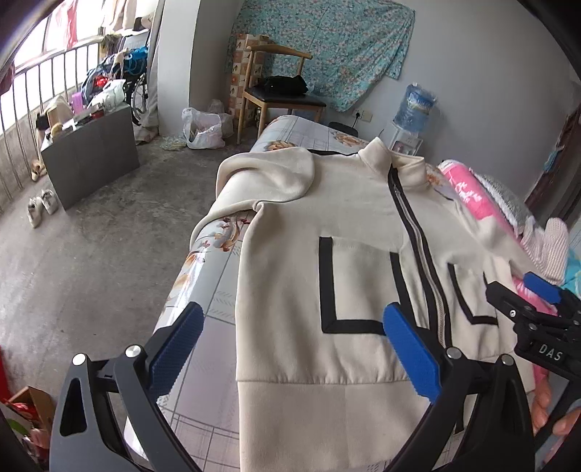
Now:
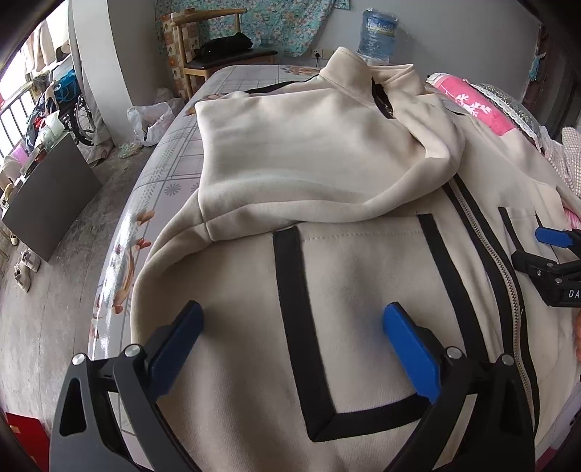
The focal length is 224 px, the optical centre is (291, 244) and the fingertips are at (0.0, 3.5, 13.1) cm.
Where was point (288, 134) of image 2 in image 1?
[331, 192]
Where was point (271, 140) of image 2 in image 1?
[324, 194]
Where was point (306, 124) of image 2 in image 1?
[342, 187]
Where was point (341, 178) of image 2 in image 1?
[355, 226]
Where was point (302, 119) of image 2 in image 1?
[341, 183]
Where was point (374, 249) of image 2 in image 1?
[364, 257]
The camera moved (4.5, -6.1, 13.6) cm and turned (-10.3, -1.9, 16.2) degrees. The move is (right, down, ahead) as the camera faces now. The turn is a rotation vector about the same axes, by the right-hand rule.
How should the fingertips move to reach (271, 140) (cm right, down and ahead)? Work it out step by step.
In image 1: (324, 194)
Lens distortion: small
Corrected for the turn = (324, 194) rotated by (10.3, 1.9, -16.2) degrees = (312, 141)
Shift in x = 312 - 271 = 41 px
Pixels from centre = 312 - 291 = 21 px
Depth = (focal length * move right - pixels from centre * move ahead) / shift = (224 * 4.5 - 21 * 13.6) / 41 = (1008 - 285.6) / 41 = 722.4 / 41 = 17.6 cm
Right of the camera: about -1.7 cm
Down from the camera: about -8.8 cm
Offset = (right, down, depth) - fingertips = (-1.7, -8.8, 17.6) - (0.0, 3.5, 13.1) = (-1.7, -12.3, 4.5) cm
Would closing now pinch that exact spot? no
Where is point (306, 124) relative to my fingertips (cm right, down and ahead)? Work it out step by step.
In image 1: (342, 187)
Lens distortion: too large to triangulate
Estimated depth: about 18.5 cm
Right of the camera: about 1.4 cm
Down from the camera: about -11.1 cm
Offset = (right, down, depth) - fingertips = (1.4, -11.1, 18.5) - (0.0, 3.5, 13.1) = (1.4, -14.6, 5.4) cm
Would closing now pinch that exact spot? no
